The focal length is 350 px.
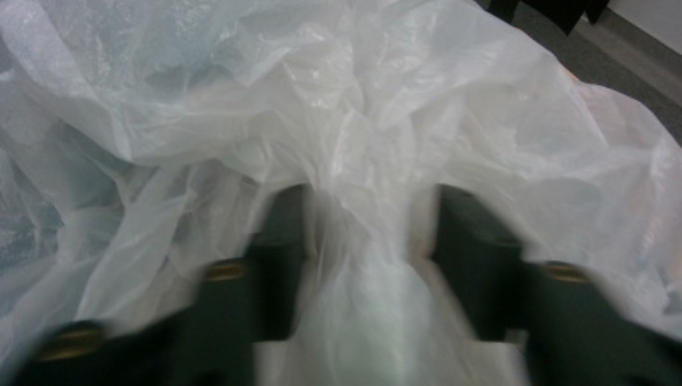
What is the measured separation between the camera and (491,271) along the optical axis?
2.80 inches

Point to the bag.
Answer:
[362, 121]

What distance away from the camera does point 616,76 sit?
4.714 ft

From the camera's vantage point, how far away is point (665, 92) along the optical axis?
54.30 inches
